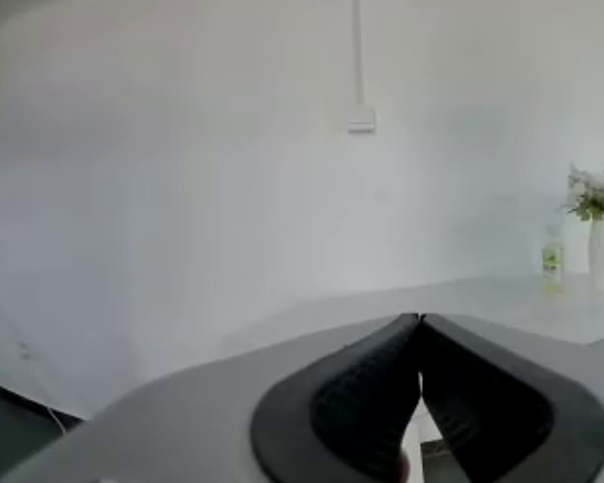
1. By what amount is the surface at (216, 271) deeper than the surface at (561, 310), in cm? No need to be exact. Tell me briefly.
The gap is 53 cm.
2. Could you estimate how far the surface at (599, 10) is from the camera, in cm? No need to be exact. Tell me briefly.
About 61 cm.
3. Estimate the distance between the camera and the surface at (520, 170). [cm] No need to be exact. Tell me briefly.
Depth: 83 cm.
